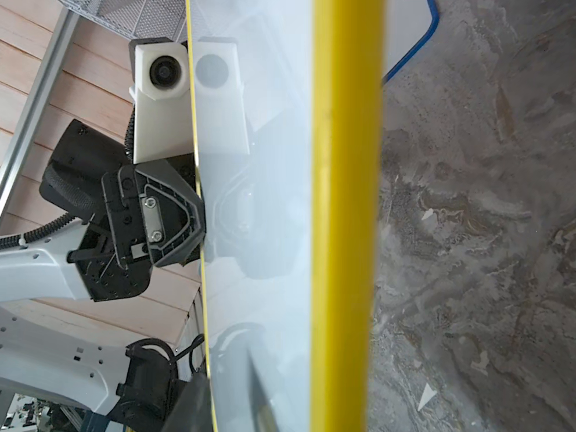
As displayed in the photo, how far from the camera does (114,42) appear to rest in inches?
26.62

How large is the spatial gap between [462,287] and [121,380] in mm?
408

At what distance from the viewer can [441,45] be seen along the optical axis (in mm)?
403

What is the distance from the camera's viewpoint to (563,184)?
0.255 metres

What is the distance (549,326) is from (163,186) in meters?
0.239

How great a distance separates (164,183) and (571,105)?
0.890ft

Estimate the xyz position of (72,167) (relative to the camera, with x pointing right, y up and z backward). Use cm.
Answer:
(-17.1, 3.7, -29.7)

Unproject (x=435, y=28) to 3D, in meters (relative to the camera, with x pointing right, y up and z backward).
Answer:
(0.160, 0.193, -0.419)

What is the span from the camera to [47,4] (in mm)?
620

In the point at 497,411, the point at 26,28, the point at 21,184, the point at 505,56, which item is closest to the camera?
the point at 497,411

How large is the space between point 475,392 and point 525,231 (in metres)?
0.102

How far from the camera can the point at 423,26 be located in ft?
1.433

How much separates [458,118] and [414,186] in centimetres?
6.9

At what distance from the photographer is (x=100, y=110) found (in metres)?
0.703

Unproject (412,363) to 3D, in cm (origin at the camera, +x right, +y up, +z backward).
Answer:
(9.4, -10.3, -31.9)

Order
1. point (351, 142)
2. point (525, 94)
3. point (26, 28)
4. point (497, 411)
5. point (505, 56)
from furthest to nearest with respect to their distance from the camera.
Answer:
point (26, 28), point (505, 56), point (525, 94), point (497, 411), point (351, 142)

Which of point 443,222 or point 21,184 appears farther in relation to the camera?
point 21,184

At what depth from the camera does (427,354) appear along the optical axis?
0.308 m

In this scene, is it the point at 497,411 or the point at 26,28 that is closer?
the point at 497,411

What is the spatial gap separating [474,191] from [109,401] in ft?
1.497

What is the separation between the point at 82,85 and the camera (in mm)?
681

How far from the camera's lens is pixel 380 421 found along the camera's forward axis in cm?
32.8

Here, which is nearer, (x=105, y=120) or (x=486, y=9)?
(x=486, y=9)
